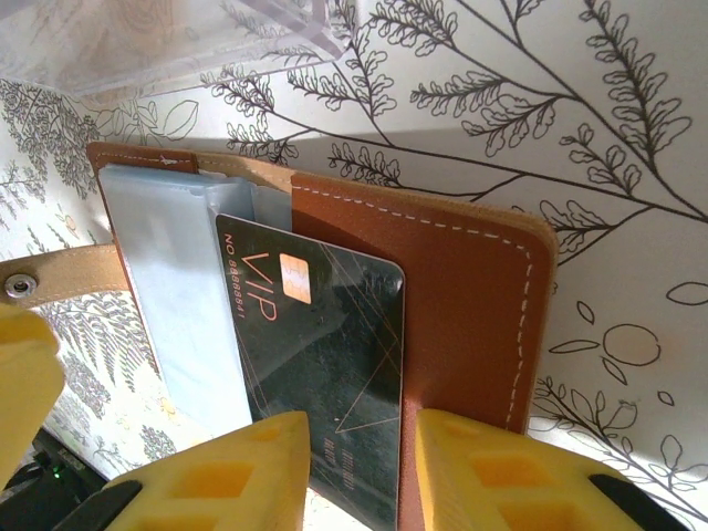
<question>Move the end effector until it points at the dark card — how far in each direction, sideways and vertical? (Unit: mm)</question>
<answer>left: 10 / up: 21</answer>
